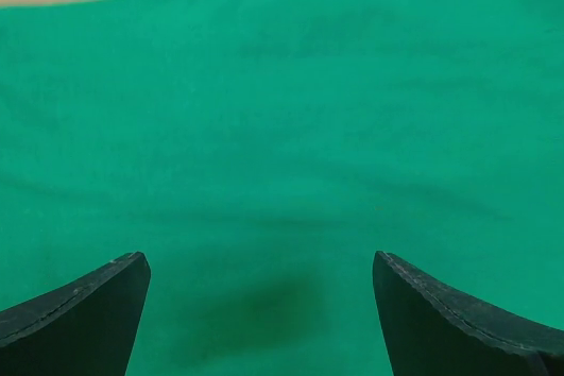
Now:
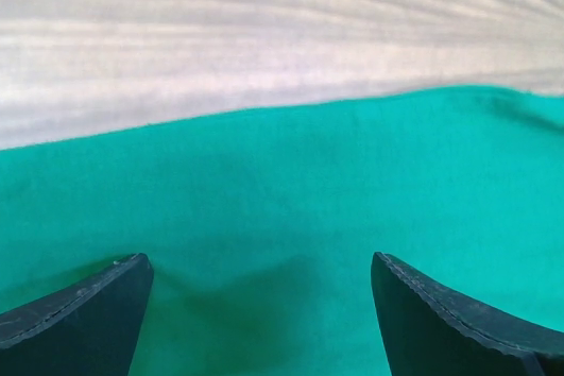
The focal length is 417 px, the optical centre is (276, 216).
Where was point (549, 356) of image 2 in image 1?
on the gripper
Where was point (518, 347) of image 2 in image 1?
on the gripper
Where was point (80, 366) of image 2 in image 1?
on the gripper
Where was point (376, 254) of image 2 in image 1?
on the gripper
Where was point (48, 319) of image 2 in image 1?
on the gripper
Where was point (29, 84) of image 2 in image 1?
out of view
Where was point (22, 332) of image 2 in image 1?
on the gripper
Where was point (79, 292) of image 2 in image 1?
on the gripper
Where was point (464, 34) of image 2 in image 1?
out of view
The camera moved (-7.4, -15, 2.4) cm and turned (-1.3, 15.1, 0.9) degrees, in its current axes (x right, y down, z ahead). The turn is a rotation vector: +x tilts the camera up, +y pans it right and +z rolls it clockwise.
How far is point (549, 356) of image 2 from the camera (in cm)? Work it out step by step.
In image 1: it moves with the camera, so can't triangulate
Depth by eye ≈ 5.5 cm
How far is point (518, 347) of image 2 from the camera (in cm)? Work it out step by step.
In image 1: it moves with the camera, so can't triangulate
Depth by eye ≈ 6.5 cm
